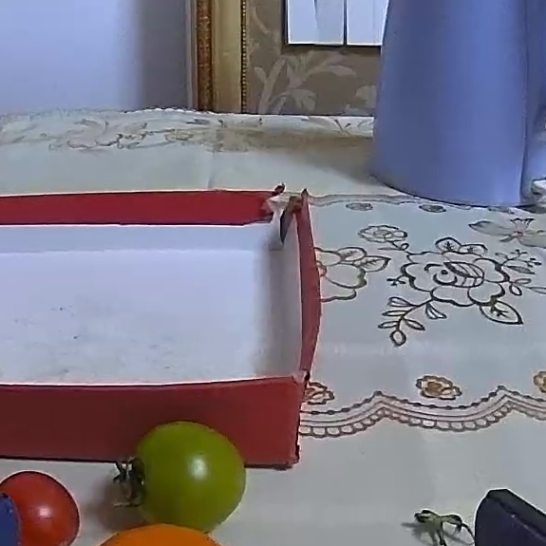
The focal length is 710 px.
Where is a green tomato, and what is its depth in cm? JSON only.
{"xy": [185, 477], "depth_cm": 19.7}
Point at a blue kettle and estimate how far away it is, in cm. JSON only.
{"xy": [475, 100], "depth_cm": 45.9}
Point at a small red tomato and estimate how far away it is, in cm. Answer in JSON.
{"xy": [47, 511], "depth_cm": 19.4}
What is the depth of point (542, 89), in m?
0.450
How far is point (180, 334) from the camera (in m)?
0.319
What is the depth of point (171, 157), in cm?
58.7
